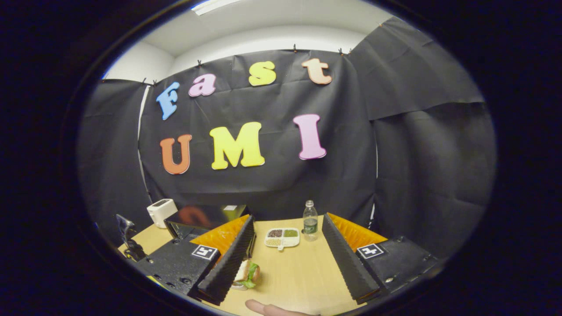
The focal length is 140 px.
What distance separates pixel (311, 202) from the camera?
around 55.9 centimeters
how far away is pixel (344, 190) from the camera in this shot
around 86.0 centimeters
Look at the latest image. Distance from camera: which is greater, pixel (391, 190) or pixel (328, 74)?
pixel (328, 74)
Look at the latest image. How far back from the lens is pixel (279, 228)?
around 66.5 centimeters
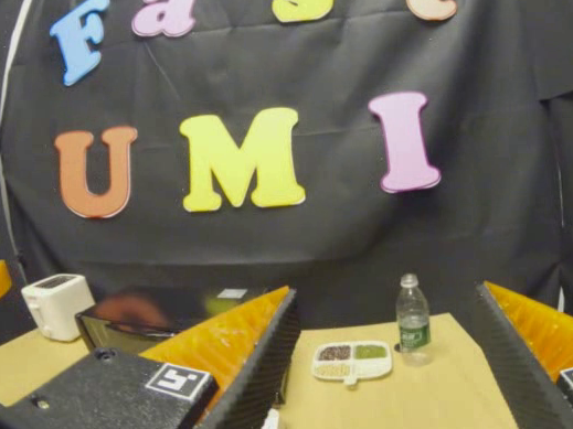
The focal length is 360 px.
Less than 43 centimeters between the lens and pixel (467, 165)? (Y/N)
N
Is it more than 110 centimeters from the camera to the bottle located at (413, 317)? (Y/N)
N
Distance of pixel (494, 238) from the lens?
around 88.8 centimeters
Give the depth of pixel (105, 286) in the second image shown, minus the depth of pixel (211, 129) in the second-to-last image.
22.0 centimeters
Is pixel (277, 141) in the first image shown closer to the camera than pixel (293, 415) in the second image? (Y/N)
N
